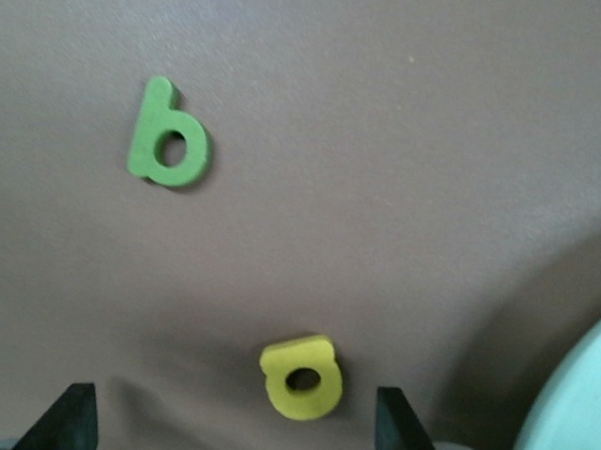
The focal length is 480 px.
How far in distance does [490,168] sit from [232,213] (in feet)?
0.279

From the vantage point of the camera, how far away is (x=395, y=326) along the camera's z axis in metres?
0.160

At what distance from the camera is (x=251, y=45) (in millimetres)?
155

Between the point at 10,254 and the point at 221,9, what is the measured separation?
0.362 ft

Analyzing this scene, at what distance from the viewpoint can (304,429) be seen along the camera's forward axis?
6.40 inches

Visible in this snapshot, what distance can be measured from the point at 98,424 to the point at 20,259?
0.062 metres

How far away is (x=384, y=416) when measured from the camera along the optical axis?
0.450 ft

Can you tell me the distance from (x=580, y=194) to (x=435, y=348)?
2.67 inches

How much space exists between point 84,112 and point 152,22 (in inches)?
1.48

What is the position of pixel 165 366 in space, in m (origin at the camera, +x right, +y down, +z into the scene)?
(-0.046, 0.049, 0.162)

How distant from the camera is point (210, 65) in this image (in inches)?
6.12

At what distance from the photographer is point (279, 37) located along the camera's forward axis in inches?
6.09

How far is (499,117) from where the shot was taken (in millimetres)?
156

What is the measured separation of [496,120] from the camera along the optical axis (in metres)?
0.156

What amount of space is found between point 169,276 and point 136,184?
0.033 m

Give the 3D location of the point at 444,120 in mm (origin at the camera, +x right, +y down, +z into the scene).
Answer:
(46, -34, 156)

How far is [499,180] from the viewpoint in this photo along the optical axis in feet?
0.515

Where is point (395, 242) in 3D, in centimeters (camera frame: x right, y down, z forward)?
(3.1, 0.6, 15.9)
